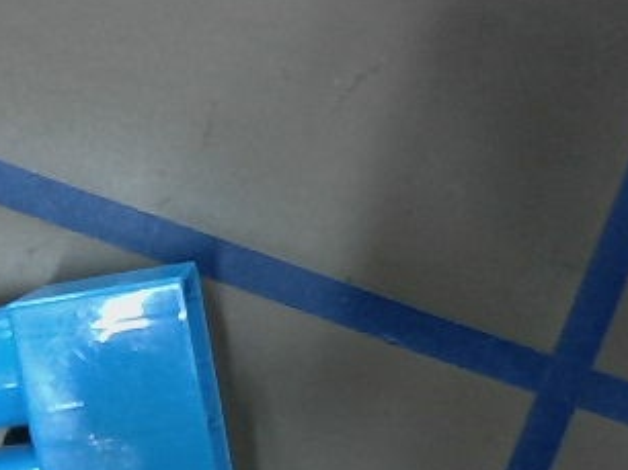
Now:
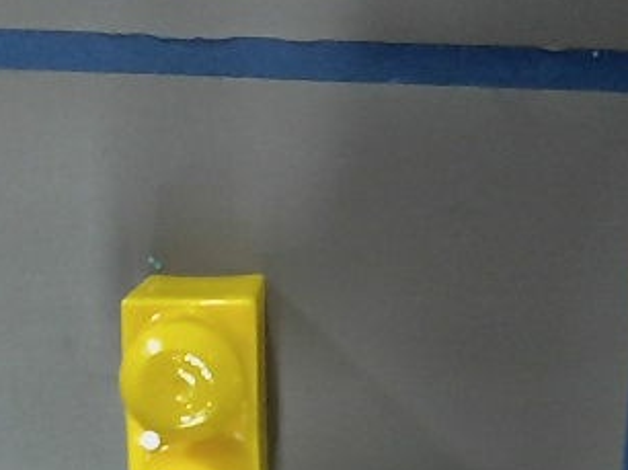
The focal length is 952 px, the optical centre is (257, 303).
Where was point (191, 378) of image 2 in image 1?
out of view
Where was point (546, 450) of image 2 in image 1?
out of view
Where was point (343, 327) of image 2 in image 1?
out of view
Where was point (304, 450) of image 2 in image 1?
out of view
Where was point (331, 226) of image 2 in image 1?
out of view
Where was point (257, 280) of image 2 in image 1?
out of view
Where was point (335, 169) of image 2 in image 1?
out of view
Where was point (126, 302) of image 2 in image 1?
out of view
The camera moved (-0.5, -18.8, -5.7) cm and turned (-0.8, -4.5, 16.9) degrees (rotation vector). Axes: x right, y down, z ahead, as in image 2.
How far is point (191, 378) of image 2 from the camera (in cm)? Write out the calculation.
Same point in image 1: out of view, so can't triangulate
Estimated depth ~ 20.3 cm
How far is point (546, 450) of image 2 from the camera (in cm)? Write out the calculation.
Same point in image 1: out of view, so can't triangulate
Estimated depth ~ 25.3 cm
